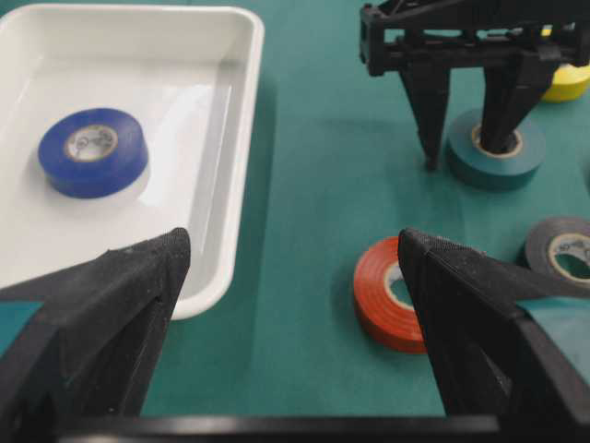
Prompt: How far does the teal roll near (x=501, y=159) sit from the point at (x=69, y=385)?
a. 0.177m
b. 0.828m
c. 0.383m
Response: c

Prompt: How far does the point at (x=575, y=41) sit from the point at (x=137, y=275)?
a. 0.328m
b. 0.186m
c. 0.579m
Response: a

Prompt: How far does the point at (x=235, y=15) sit from the point at (x=183, y=45)?
a. 0.076m
b. 0.054m
c. 0.107m
d. 0.150m
Response: b

Prompt: How far does the point at (x=206, y=74) sit from the point at (x=399, y=46)?
a. 0.200m
b. 0.099m
Response: a

Prompt: I want to know how far the teal roll near (x=501, y=159) is from the camera.
a. 0.698m
b. 0.419m
Response: b

Prompt: What's the camera-distance offset of the point at (x=183, y=45) beyond the point at (x=399, y=46)?
a. 0.464m
b. 0.262m
c. 0.148m
d. 0.821m
Response: c

Prompt: Depth to the point at (x=137, y=275), please.
a. 0.122m
b. 0.083m
c. 0.178m
d. 0.057m
Response: a

Prompt: Which sits closer to the camera, the point at (x=206, y=74) or the point at (x=575, y=41), in this frame?
a. the point at (x=575, y=41)
b. the point at (x=206, y=74)
Response: a

